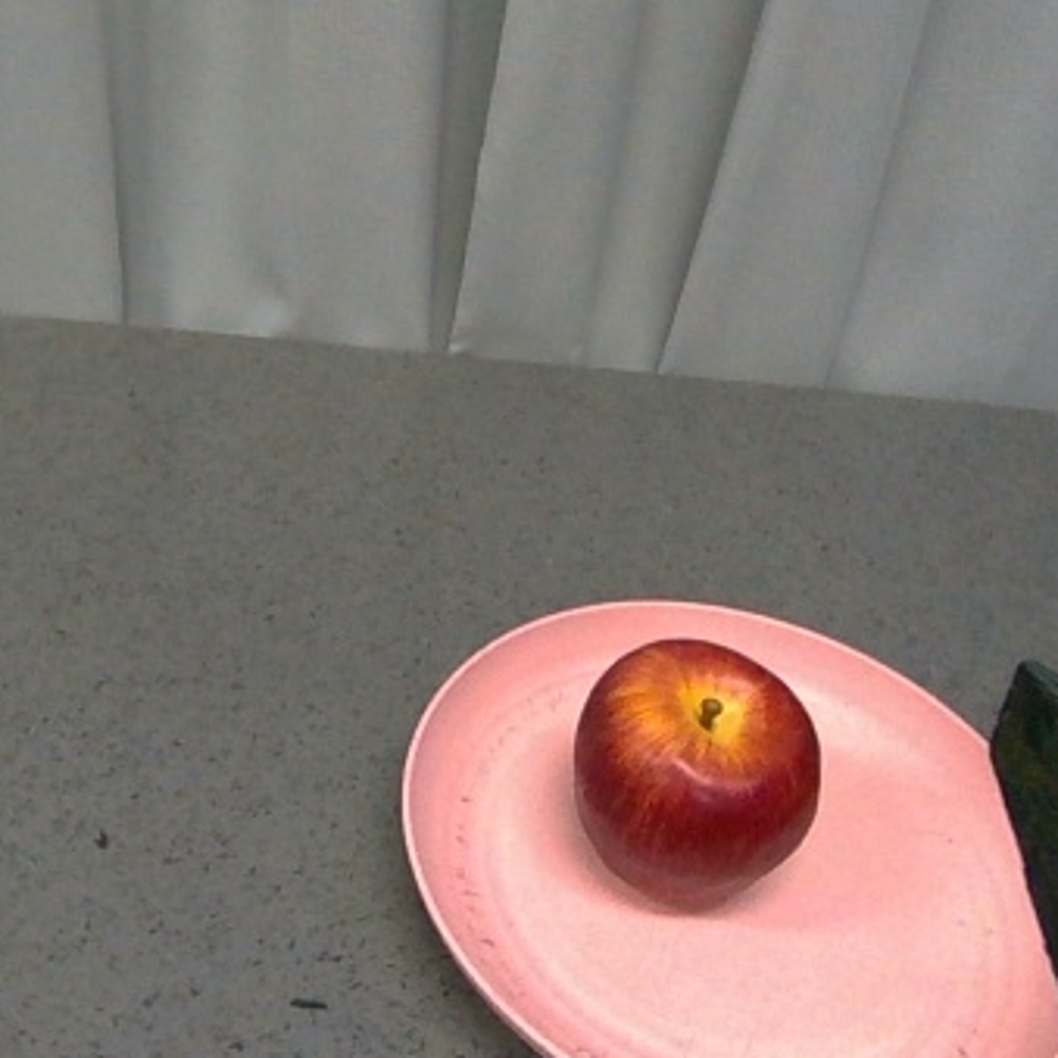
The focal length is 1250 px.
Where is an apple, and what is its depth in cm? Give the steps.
Location: (697, 747)
Opposite edges: (697, 641), (697, 906)
Apparent size = 906 - 641 = 265 px
Actual size ~ 8.5 cm
Depth = focal length * actual size / apparent size = 1250 * 8.5 / 265 = 40.1 cm
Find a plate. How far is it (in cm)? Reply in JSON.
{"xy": [862, 1012], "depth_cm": 38.9}
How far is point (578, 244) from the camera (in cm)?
70.5
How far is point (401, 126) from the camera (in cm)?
67.6
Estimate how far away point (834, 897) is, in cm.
42.5
